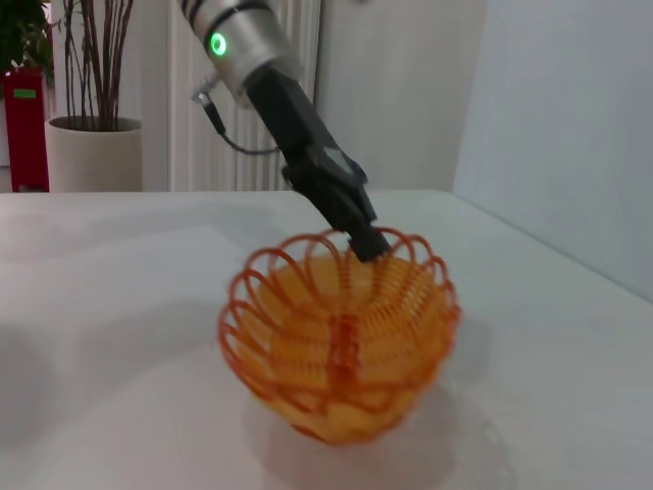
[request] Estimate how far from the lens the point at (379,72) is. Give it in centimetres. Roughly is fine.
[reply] around 144 centimeters
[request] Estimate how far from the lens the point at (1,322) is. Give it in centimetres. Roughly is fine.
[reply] around 44 centimeters
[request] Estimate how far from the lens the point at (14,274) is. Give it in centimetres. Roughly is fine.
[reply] around 51 centimeters
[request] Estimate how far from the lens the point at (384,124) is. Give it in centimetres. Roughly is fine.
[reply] around 142 centimeters
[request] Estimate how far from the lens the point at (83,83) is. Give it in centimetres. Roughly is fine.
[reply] around 234 centimeters
